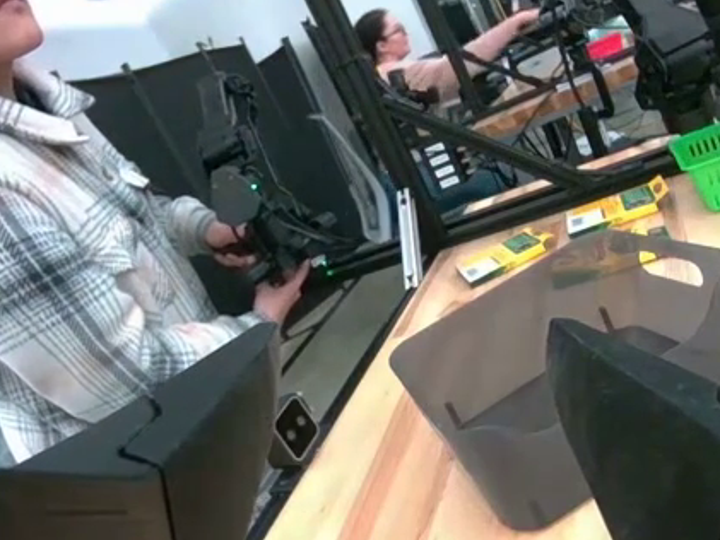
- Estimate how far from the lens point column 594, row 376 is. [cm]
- I'd estimate 9.2cm.
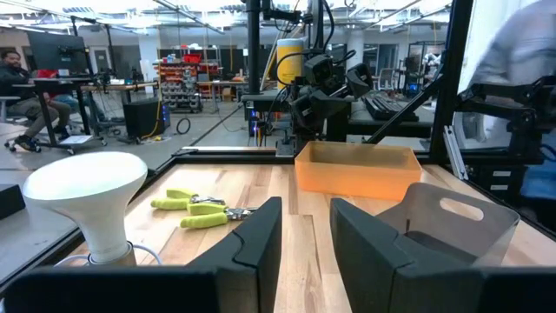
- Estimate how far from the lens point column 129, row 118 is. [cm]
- I'd estimate 345.7cm.
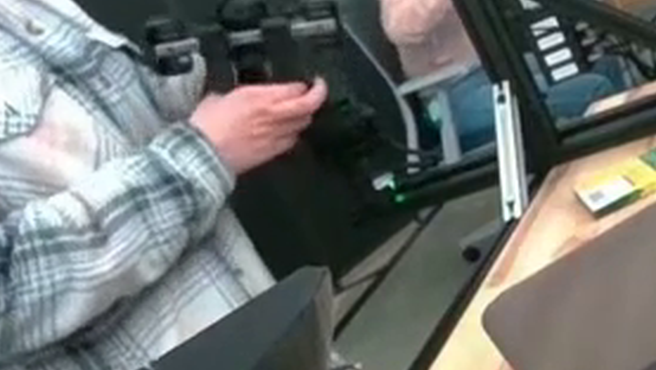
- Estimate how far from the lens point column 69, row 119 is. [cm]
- I'd estimate 82.4cm.
